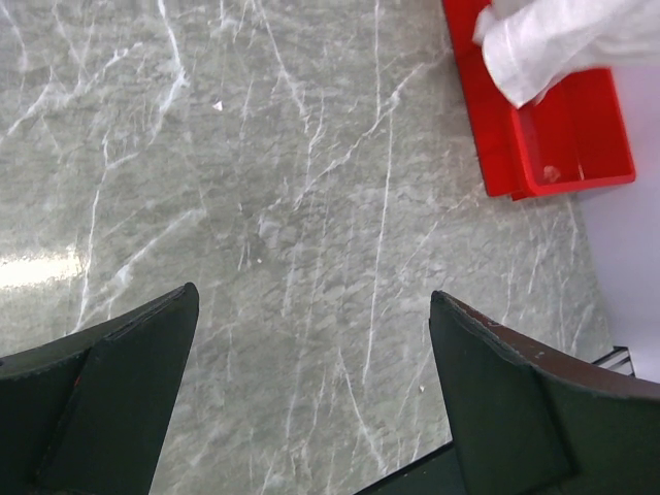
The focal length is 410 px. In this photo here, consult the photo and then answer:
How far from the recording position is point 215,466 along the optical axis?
0.354 meters

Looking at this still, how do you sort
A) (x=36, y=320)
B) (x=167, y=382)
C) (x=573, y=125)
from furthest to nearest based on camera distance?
(x=573, y=125), (x=36, y=320), (x=167, y=382)

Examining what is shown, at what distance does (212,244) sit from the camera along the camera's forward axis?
14.94 inches

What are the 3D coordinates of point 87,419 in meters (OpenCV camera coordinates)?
(-0.050, 0.035, 0.082)

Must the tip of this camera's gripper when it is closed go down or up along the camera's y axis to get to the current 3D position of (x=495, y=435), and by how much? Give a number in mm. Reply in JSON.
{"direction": "down", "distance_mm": 25}

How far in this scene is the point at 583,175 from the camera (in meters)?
0.694

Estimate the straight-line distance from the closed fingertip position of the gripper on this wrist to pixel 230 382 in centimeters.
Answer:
25.8

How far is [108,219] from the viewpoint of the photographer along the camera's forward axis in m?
0.340

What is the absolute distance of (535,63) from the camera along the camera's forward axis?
44.0 cm

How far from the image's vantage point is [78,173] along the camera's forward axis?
334mm

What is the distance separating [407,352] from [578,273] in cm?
38.0

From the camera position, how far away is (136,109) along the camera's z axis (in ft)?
1.191

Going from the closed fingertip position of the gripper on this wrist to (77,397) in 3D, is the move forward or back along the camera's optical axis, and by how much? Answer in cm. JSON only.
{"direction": "back", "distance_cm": 7.0}

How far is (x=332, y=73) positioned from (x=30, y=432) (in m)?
0.475

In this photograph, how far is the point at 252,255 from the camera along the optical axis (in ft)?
1.301

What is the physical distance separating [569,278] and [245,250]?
536 mm

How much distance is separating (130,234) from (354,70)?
322 mm

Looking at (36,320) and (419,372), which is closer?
(36,320)

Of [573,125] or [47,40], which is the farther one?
[573,125]

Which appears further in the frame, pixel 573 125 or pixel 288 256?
pixel 573 125

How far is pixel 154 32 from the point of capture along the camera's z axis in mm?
380

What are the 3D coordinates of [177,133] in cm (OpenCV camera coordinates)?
(-14.2, -11.0, 37.8)

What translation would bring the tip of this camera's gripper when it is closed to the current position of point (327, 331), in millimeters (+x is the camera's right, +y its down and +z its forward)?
(5, 68, 276)

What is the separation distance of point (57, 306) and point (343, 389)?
0.274 metres

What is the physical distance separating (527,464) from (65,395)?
0.089 m

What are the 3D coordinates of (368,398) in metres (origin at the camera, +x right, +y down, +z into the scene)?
(0.044, 0.161, 0.438)

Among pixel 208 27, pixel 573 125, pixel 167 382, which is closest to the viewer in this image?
pixel 167 382
